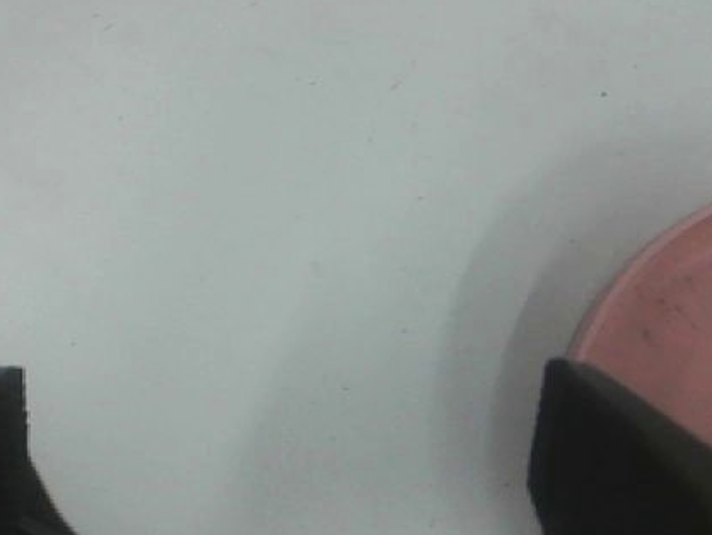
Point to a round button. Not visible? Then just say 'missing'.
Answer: missing
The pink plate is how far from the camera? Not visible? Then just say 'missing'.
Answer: ~12.2in
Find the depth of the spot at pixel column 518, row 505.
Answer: ~11.9in
